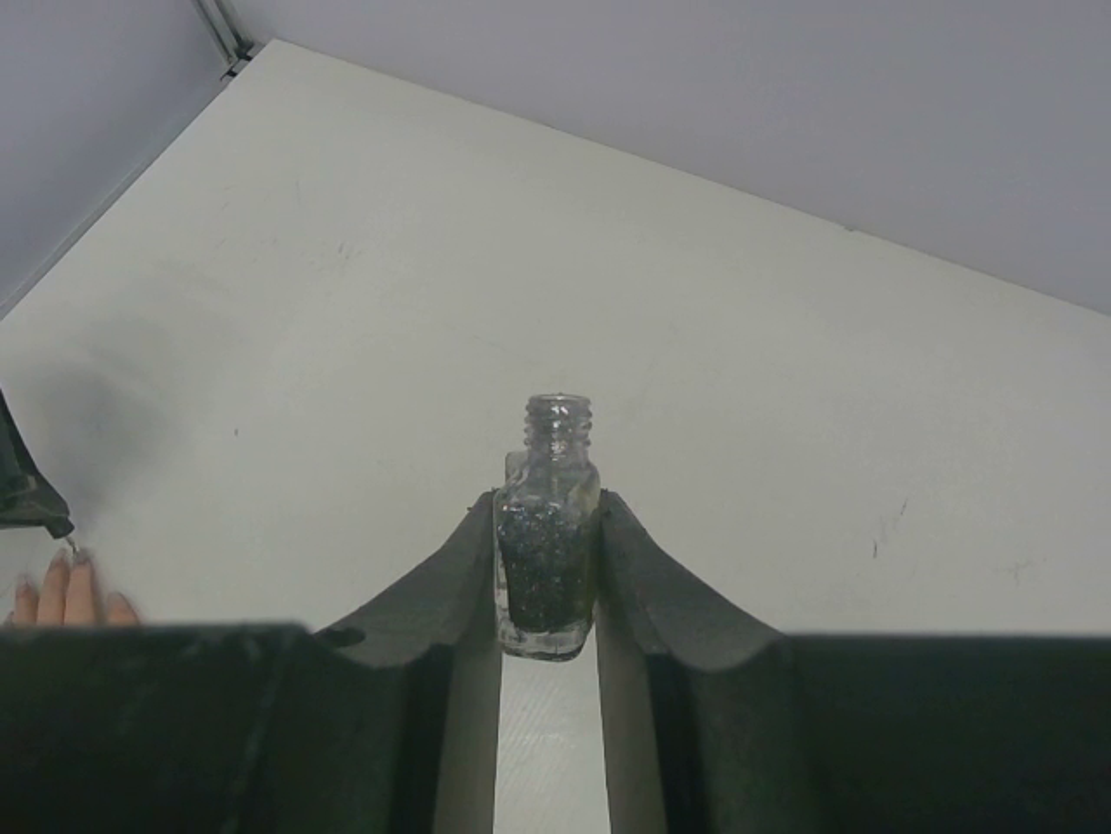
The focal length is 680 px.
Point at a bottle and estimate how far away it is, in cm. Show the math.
Position in the image: (545, 504)
Edge pixels: (547, 395), (547, 659)
Size in pixels = 659 - 395 = 264 px
Real size ≈ 4.7 cm
Distance = focal length * real size / size in pixels = 680 * 4.7 / 264 = 12.1 cm
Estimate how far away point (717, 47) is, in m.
0.55
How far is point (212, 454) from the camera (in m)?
0.58
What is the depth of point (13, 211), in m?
0.70
